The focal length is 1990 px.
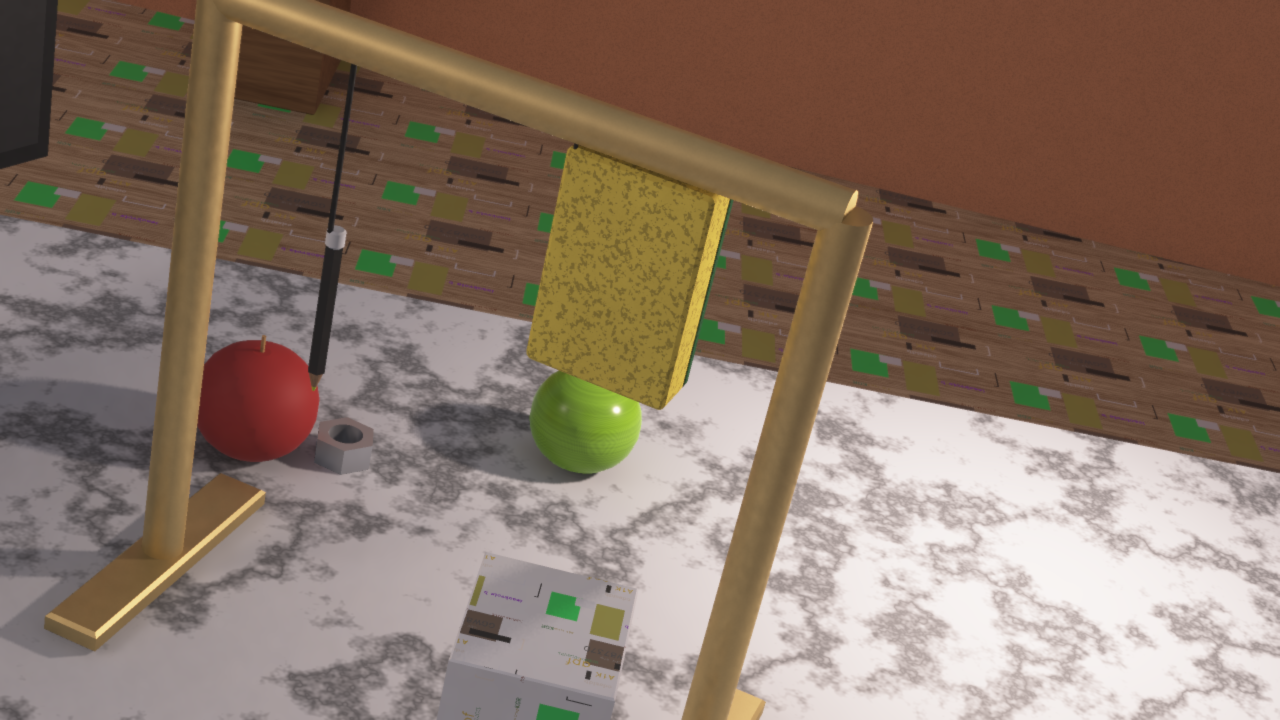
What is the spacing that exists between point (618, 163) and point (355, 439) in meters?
0.384

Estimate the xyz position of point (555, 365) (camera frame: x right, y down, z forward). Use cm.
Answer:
(-3.9, 0.3, 91.1)

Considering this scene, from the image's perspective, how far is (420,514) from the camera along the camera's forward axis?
1.146m

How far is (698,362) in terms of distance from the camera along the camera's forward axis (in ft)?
4.488

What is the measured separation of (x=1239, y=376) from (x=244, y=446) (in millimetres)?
2510

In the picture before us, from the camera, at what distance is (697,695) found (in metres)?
0.947

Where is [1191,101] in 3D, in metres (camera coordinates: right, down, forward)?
(0.980, -0.459, 3.538)

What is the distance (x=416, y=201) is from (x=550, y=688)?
2554 mm

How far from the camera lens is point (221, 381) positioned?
112.0 cm

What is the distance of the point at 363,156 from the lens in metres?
3.357

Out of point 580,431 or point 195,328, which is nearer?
point 195,328

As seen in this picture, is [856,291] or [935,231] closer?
[856,291]

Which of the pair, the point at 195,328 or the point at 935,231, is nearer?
the point at 195,328

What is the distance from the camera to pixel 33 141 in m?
1.204

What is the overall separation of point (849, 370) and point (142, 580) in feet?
6.937

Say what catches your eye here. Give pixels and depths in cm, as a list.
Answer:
- nut [344,445]: 116.0 cm

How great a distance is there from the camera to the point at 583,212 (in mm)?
874

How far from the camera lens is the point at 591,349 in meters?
0.900
